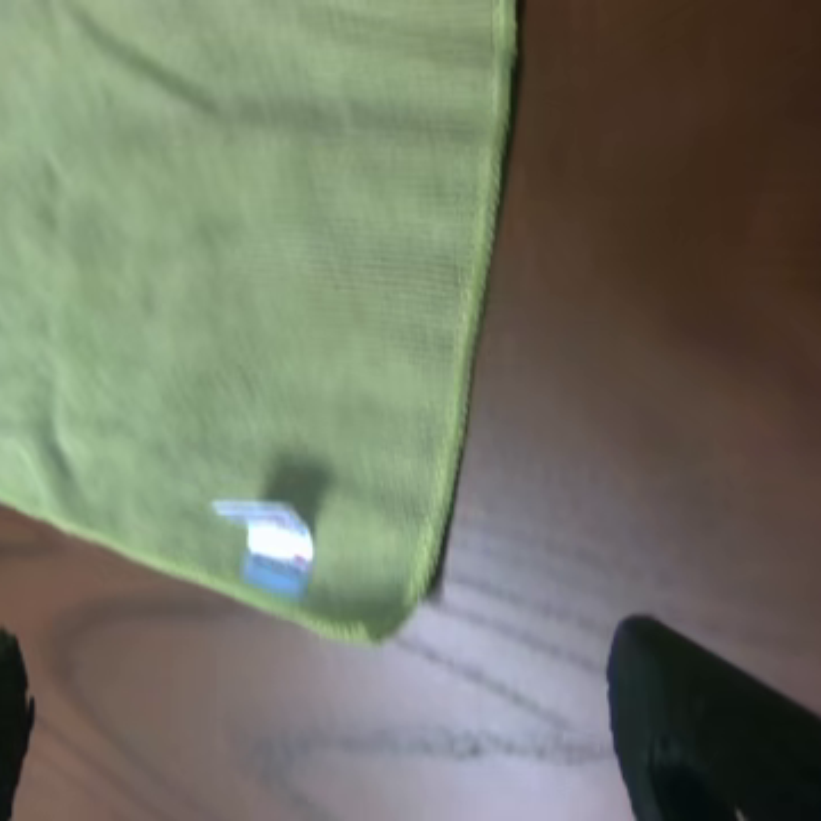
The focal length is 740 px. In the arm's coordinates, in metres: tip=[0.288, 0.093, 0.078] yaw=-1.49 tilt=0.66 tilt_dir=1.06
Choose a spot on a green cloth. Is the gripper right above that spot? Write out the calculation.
Green cloth: at (142, 277)
Where the gripper would land: (519, 530)
Error right in the picture ≈ -0.117 m
Error up in the picture ≈ 0.065 m
Picture right, in the arm's axes = (cos(yaw), sin(yaw)) = (cos(-1.49), sin(-1.49)) = (0.081, -0.997)
Picture up, in the arm's axes = (-sin(yaw), cos(yaw)) = (0.997, 0.081)
Move = error right × picture right + error up × picture up = -0.117 × (0.081, -0.997) + 0.065 × (0.997, 0.081) = (0.055, 0.122) m
Goal = tip + move = (0.288, 0.093) + (0.055, 0.122) = (0.343, 0.215) m
Distance to move = √(0.055² + 0.122²) = 0.134 m
Lined up (within 0.02 m)? 0.134 ≥ 0.02, so no
